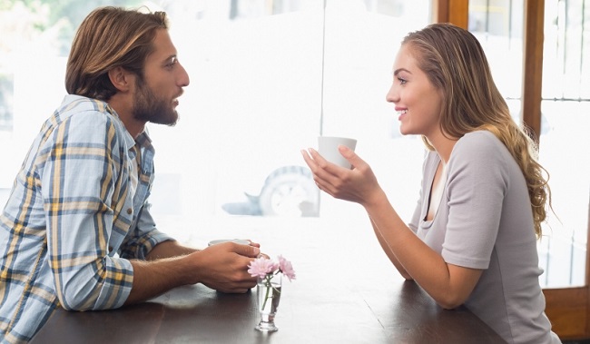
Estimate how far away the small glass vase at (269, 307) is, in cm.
122.6
